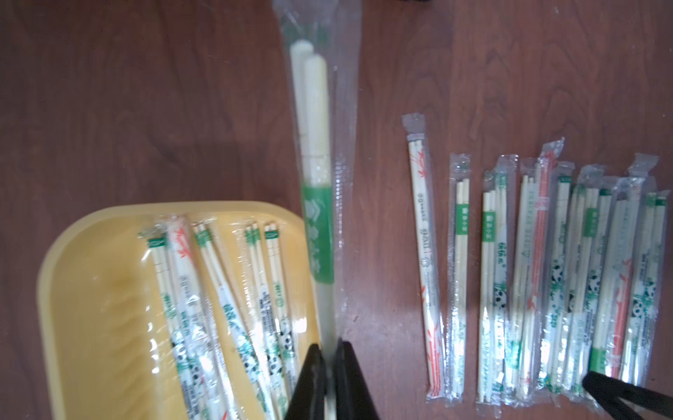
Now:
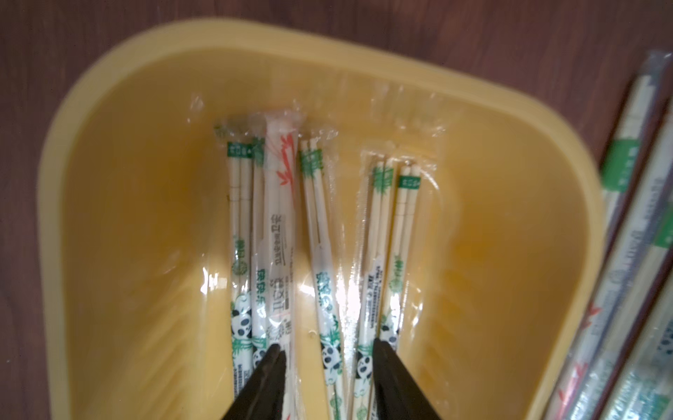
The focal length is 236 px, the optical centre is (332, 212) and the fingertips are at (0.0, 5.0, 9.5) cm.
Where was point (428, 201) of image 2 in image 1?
[287, 243]
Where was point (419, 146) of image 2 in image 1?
[268, 213]
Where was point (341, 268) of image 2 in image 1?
[240, 299]
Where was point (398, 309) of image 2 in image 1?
[286, 318]
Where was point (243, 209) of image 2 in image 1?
[165, 276]
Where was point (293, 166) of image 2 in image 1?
[188, 244]
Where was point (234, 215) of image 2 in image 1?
[160, 281]
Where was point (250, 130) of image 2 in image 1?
[159, 230]
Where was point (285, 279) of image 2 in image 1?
[199, 314]
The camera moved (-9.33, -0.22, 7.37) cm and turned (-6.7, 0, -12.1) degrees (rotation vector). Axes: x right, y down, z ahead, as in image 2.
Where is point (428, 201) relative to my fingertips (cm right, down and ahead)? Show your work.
In image 1: (287, 243)
Lens distortion: small
With the camera's turn undone = (287, 243) rotated by (6.7, 0, 12.1) degrees = (285, 205)
Parallax in x = 285 - 428 = -143 px
Pixels from centre = 285 - 332 = -47 px
Depth = (focal length * move right - pixels from centre * move ahead) / parallax = (236 * (-9.33) - (-47) * 7.37) / (-143) = (-2201.88 - (-346.39)) / (-143) = -1855.49 / (-143) = 13.0 cm
Right of the camera = (x - centre x) * depth / focal length = (428 - 332) * 13.0 / 236 = 5.3 cm
Down from the camera = (y - centre y) * depth / focal length = (201 - 212) * 13.0 / 236 = -0.6 cm
From the fingertips = (right, down, depth) - fingertips = (5.3, -0.6, 13.0) - (0.0, 5.0, 9.5) = (5.3, -5.6, 3.5) cm
If I closed now, would that point be between the fingertips? no
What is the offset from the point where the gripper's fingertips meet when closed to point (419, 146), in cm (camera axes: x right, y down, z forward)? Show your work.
In image 1: (268, 213)
Lens distortion: small
With the camera's turn undone = (268, 213) rotated by (6.7, 0, 12.1) degrees = (272, 172)
Parallax in x = 272 - 419 = -147 px
Pixels from centre = 272 - 332 = -60 px
Depth = (focal length * move right - pixels from centre * move ahead) / parallax = (236 * (-9.33) - (-60) * 7.37) / (-147) = (-2201.88 - (-442.2)) / (-147) = -1759.68 / (-147) = 12.0 cm
Right of the camera ~ 4.5 cm
Down from the camera ~ -3.2 cm
From the fingertips = (right, down, depth) - fingertips = (4.5, -3.2, 12.0) - (0.0, 5.0, 9.5) = (4.5, -8.2, 2.5) cm
If I closed now, would that point be between the fingertips? no
